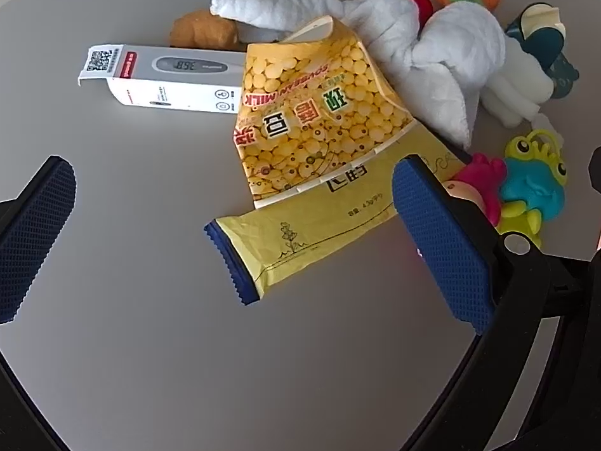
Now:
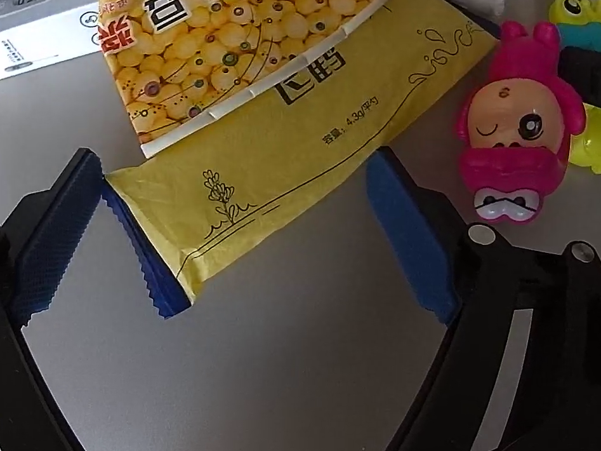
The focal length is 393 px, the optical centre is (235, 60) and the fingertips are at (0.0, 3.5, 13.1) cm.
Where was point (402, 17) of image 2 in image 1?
[406, 148]
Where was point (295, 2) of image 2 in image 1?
[350, 131]
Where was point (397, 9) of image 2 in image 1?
[404, 143]
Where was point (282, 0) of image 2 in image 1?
[343, 129]
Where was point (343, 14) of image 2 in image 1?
[375, 141]
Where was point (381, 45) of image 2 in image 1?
[390, 163]
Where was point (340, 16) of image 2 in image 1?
[374, 142]
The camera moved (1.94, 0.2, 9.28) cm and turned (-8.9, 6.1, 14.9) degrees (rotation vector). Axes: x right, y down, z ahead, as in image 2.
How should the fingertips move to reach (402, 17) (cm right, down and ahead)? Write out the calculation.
In image 1: (406, 148)
Lens distortion: too large to triangulate
Depth by eye: about 11.7 cm
Right of the camera: about 5.3 cm
Down from the camera: about -1.4 cm
Offset = (right, down, depth) - fingertips = (5.3, -1.4, 11.7) - (0.0, 3.5, 13.1) = (5.3, -4.9, -1.4) cm
Is that point where the fingertips would close? no
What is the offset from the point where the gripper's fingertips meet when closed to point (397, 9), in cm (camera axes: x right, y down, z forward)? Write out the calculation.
In image 1: (404, 143)
Lens distortion: too large to triangulate
Depth by eye: about 11.9 cm
Right of the camera: about 5.2 cm
Down from the camera: about -1.7 cm
Offset = (right, down, depth) - fingertips = (5.2, -1.7, 11.9) - (0.0, 3.5, 13.1) = (5.2, -5.2, -1.2) cm
Is that point where the fingertips would close? no
